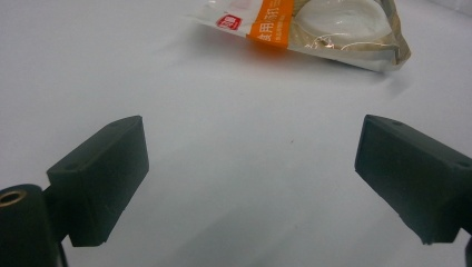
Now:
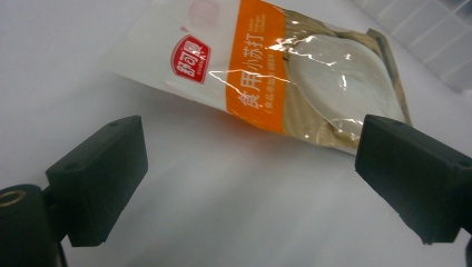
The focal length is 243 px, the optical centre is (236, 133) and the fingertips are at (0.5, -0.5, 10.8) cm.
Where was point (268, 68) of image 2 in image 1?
[279, 20]
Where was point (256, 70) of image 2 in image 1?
[270, 22]
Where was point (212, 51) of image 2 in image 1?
[242, 20]
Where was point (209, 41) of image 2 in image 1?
[241, 15]
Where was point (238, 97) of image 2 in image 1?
[257, 36]
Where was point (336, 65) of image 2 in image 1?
[331, 9]
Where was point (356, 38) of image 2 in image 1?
out of view
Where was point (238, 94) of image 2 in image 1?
[258, 35]
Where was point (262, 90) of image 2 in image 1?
[273, 31]
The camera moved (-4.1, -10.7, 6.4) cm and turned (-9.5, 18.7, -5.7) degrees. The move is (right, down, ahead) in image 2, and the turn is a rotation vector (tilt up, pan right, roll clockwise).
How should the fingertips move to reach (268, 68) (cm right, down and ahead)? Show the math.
In image 1: (279, 20)
Lens distortion: small
Corrected for the turn = (279, 20) rotated by (9.5, -18.7, 5.7) degrees = (213, -31)
Parallax in y = -31 - 68 = -99 px
Pixels from centre = -31 - 133 = -164 px
Depth = (focal length * move down - pixels from centre * move ahead) / parallax = (243 * (-10.7) - (-164) * 6.4) / (-99) = (-2600.1 - (-1049.6)) / (-99) = -1550.5 / (-99) = 15.7 cm
Right of the camera = (x - centre x) * depth / focal length = (268 - 236) * 15.7 / 243 = 2.1 cm
Down from the camera = (y - centre y) * depth / focal length = (68 - 133) * 15.7 / 243 = -4.2 cm
Offset = (right, down, depth) - fingertips = (2.1, -4.2, 15.7) - (0.5, -0.5, 10.8) = (1.6, -3.7, 4.9) cm
Between the fingers? no
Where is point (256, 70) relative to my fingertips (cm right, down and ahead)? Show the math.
In image 1: (270, 22)
Lens distortion: small
Corrected for the turn = (270, 22) rotated by (9.5, -18.7, 5.7) degrees = (204, -31)
Parallax in y = -31 - 70 = -101 px
Pixels from centre = -31 - 133 = -164 px
Depth = (focal length * move down - pixels from centre * move ahead) / parallax = (243 * (-10.7) - (-164) * 6.4) / (-101) = (-2600.1 - (-1049.6)) / (-101) = -1550.5 / (-101) = 15.4 cm
Right of the camera = (x - centre x) * depth / focal length = (256 - 236) * 15.4 / 243 = 1.3 cm
Down from the camera = (y - centre y) * depth / focal length = (70 - 133) * 15.4 / 243 = -4.0 cm
Offset = (right, down, depth) - fingertips = (1.3, -4.0, 15.4) - (0.5, -0.5, 10.8) = (0.8, -3.5, 4.6) cm
Between the fingers? no
